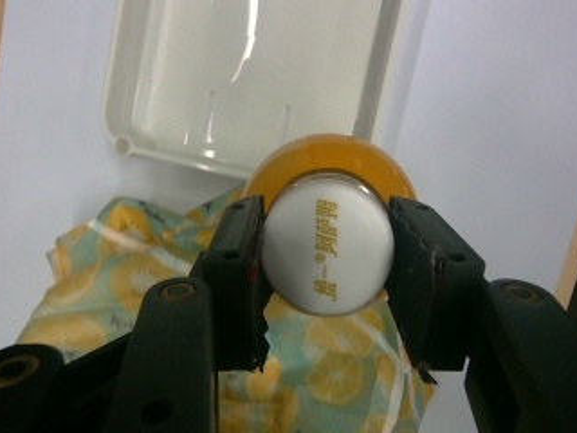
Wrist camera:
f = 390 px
The distance from the camera to the point at (150, 343) is 6.0 centimetres.
The distance from the camera to the point at (363, 130) is 30.0 centimetres.
Going straight from the point at (363, 130) to the point at (150, 343) covers 26.7 centimetres.
Between the point at (507, 73) and the point at (74, 29), the lens is nearest to the point at (507, 73).
Ranking the point at (372, 240) and the point at (430, 35) by depth, the farther comes out as the point at (430, 35).
The point at (109, 204) lies at roughly 29.3 centimetres from the camera.
The real-world distance between the point at (430, 35) and the point at (507, 73) is approximately 6.3 centimetres.
